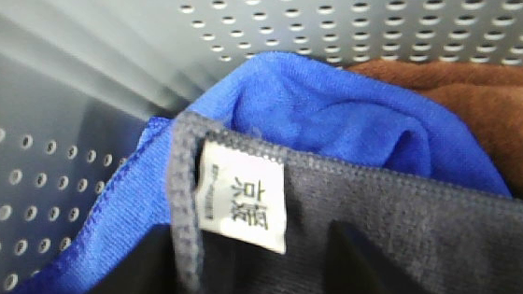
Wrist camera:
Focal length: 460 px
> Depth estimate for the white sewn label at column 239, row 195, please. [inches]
Roughly 4.9 inches.
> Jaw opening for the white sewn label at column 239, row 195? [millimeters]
Around 26 millimeters, I'd say.
